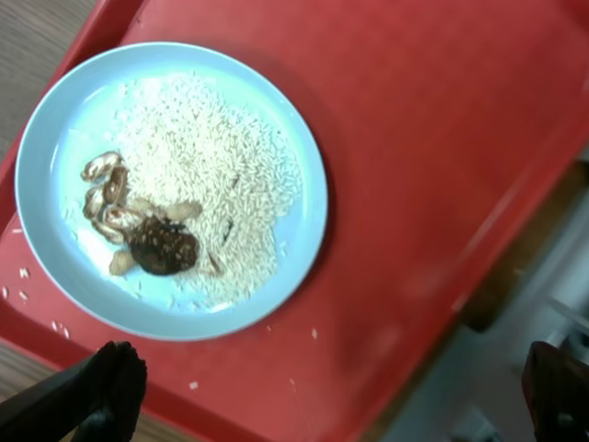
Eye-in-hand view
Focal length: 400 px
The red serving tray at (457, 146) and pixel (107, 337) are 281 mm apart.
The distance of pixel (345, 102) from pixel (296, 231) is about 93 mm.
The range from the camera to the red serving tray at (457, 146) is 273 mm.
